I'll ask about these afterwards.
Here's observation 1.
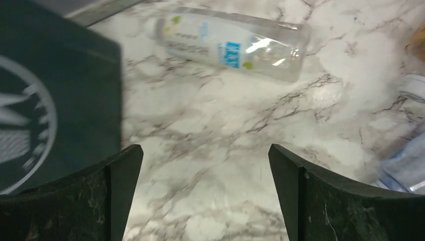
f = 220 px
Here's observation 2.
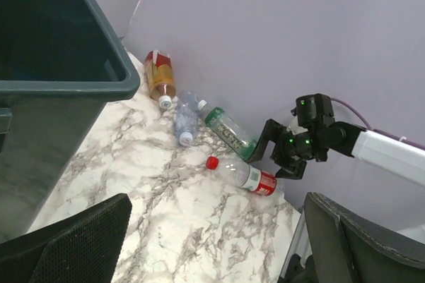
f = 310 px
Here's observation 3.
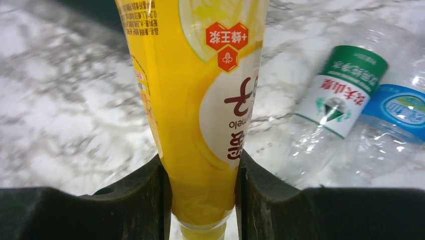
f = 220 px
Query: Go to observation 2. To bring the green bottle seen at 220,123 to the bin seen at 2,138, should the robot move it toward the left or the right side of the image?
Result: Left
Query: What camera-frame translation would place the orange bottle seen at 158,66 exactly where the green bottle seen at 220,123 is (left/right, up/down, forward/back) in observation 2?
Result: 164 mm right, 149 mm down, 47 mm forward
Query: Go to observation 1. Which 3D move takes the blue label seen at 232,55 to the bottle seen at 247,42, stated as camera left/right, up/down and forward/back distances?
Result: 15 mm right, 10 mm up, 13 mm back
